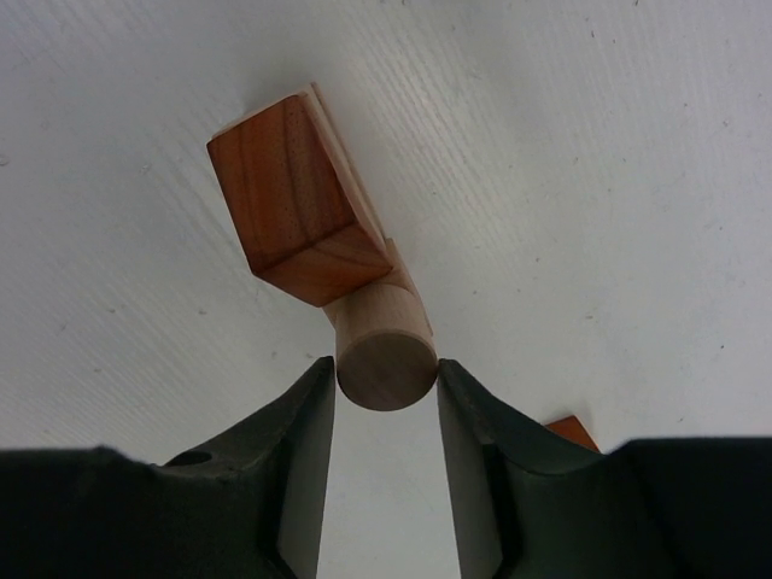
If a gradient fades the image to black at its top edge, which of the pale round dowel or the separate reddish-brown block at <306, 228> would be dimmed more?
a: the pale round dowel b: the separate reddish-brown block
Answer:
b
If you slide a sheet of paper down over the printed photo from its top edge, which of the separate reddish-brown block at <306, 228> or the pale round dowel gets hidden first?
a: the separate reddish-brown block b: the pale round dowel
Answer:
a
